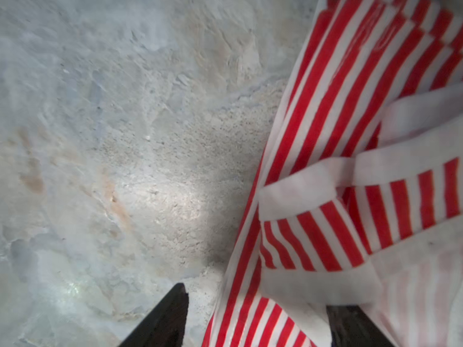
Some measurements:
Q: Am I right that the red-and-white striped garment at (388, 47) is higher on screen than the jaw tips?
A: yes
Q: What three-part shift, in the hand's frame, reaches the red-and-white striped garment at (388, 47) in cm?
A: right: 5.6 centimetres, then up: 9.4 centimetres, then forward: 3.4 centimetres
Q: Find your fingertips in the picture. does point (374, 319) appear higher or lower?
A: lower
